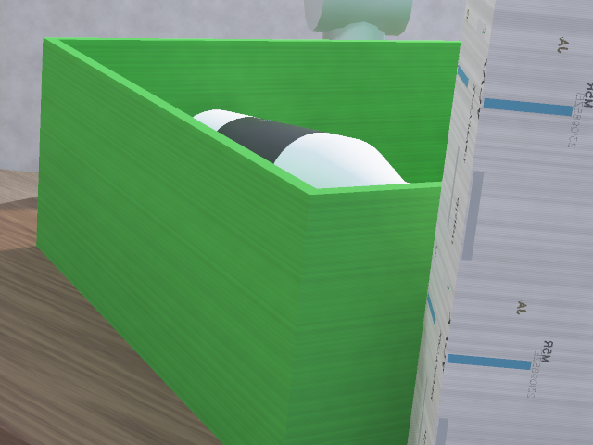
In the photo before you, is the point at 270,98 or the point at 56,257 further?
the point at 270,98

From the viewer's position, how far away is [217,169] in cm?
48.9

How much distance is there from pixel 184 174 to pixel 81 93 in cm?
13.2

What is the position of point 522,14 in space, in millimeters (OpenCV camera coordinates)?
(64, -59, 353)

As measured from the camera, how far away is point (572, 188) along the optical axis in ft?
1.208

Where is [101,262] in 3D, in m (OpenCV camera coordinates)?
(-0.097, 0.020, 0.614)

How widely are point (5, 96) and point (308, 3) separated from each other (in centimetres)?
261.0

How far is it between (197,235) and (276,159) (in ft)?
0.337

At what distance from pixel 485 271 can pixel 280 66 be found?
1.270 ft

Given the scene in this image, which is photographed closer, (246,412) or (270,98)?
(246,412)

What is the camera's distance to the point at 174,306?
536mm

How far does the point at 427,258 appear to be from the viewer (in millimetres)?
459

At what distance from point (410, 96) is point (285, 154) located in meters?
0.216

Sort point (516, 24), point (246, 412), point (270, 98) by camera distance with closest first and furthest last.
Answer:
point (516, 24) < point (246, 412) < point (270, 98)

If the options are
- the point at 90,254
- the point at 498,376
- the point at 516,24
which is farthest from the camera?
the point at 90,254

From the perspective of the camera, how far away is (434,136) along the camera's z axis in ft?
2.667

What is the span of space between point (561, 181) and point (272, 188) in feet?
0.391

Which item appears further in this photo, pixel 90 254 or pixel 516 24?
pixel 90 254

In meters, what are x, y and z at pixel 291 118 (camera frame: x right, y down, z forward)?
(-0.003, -0.064, 0.756)

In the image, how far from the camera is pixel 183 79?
2.342 feet

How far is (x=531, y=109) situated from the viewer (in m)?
0.361

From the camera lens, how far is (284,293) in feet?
1.462

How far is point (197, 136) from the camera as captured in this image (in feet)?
1.651
